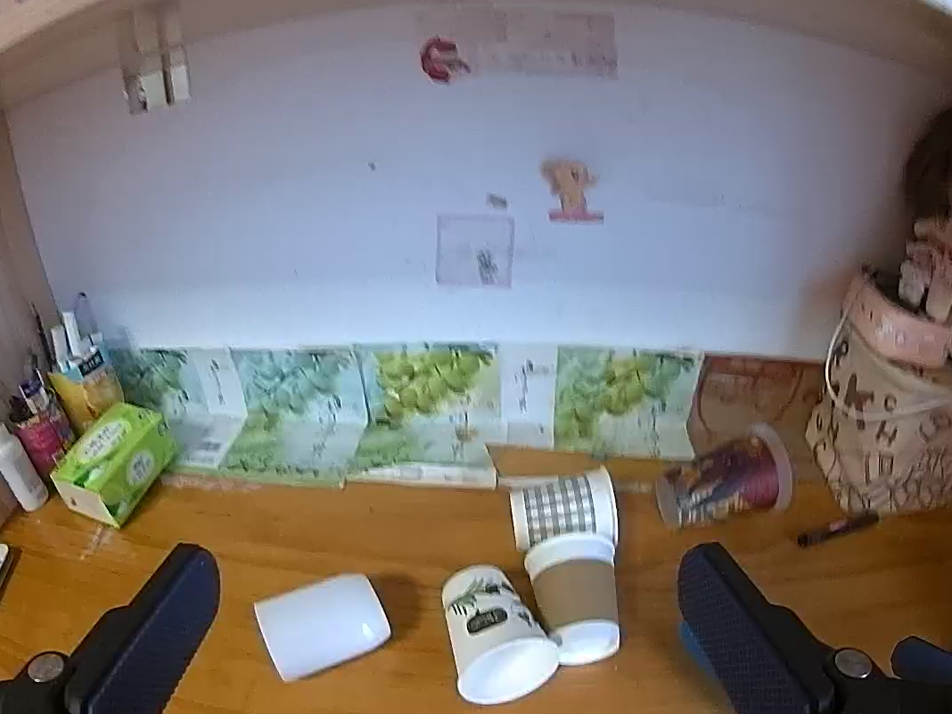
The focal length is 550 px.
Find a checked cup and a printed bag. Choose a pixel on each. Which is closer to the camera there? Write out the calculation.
Checked cup: at (564, 509), depth ~ 43.3 cm
Printed bag: at (906, 438), depth ~ 38.6 cm
Comparison: 38.6 < 43.3
Closer to the camera: printed bag
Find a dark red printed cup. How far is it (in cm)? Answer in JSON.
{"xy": [725, 482], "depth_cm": 43.2}
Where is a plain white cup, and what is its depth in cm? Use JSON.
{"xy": [322, 625], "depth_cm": 36.0}
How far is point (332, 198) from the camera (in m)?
0.49
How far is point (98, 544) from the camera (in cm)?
47.9
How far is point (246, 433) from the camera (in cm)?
62.4
